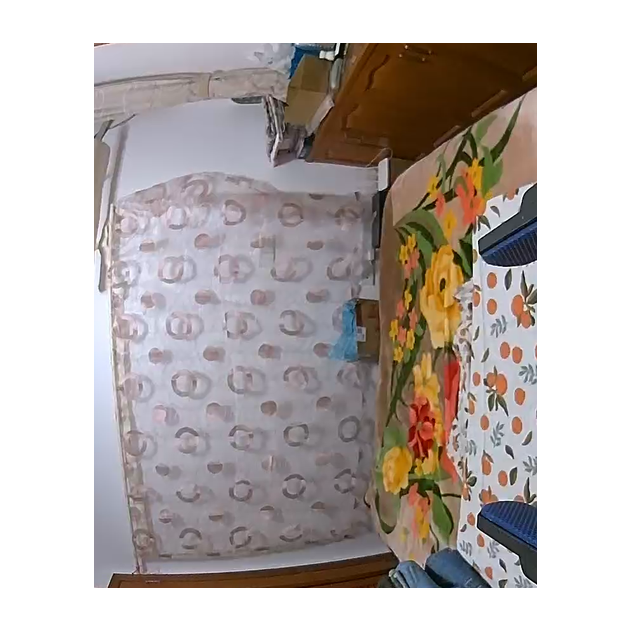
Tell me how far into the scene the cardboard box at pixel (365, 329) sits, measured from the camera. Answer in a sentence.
The cardboard box at pixel (365, 329) appears at a camera distance of 2.03 meters.
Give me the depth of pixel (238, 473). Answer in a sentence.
Along the camera's viewing axis, pixel (238, 473) is 2.15 meters out.
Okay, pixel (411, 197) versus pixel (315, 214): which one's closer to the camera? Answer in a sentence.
Of pixel (411, 197) and pixel (315, 214), the shallower in depth is pixel (411, 197).
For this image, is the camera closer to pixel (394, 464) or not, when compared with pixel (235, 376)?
Yes
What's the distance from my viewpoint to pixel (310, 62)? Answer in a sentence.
Seen from the camera, pixel (310, 62) lies at a depth of 1.56 meters.
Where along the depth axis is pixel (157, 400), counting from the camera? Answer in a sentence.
The distance from the camera to pixel (157, 400) is 2.09 meters.
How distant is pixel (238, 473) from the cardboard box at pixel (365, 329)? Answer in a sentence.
The distance from the cardboard box at pixel (365, 329) to pixel (238, 473) is 1.10 meters.
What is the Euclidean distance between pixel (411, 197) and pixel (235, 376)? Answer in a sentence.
Going straight from pixel (411, 197) to pixel (235, 376) covers 1.34 meters.
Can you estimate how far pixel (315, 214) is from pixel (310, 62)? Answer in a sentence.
Pixel (310, 62) and pixel (315, 214) sit about 0.88 meters from each other.
